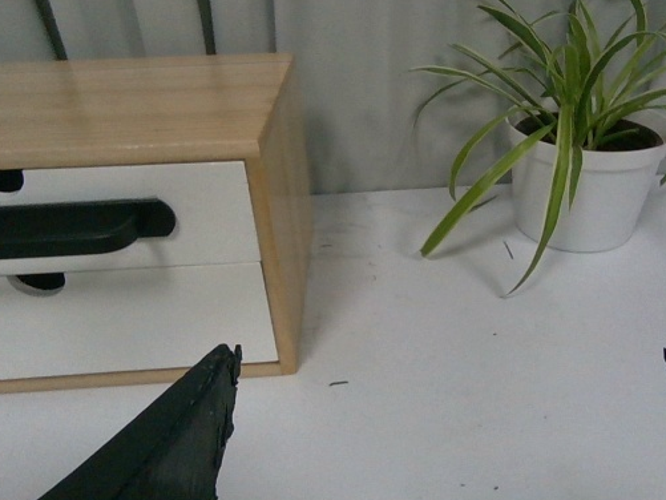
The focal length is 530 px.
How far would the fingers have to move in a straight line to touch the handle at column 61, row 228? Roughly 330 mm.
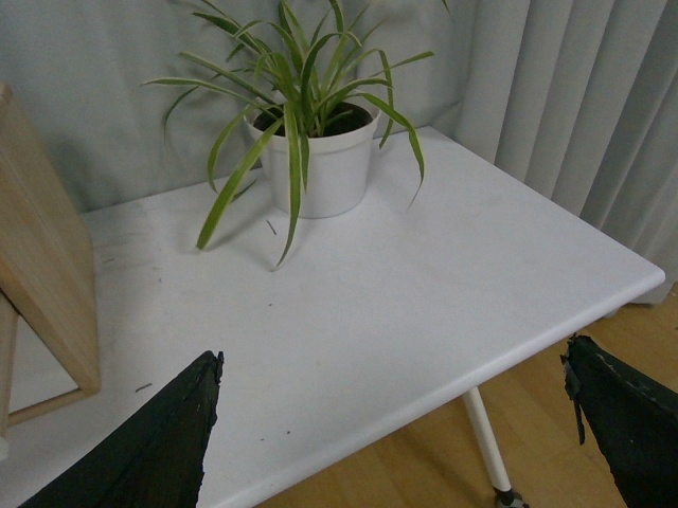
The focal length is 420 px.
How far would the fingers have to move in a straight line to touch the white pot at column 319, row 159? Roughly 443 mm.
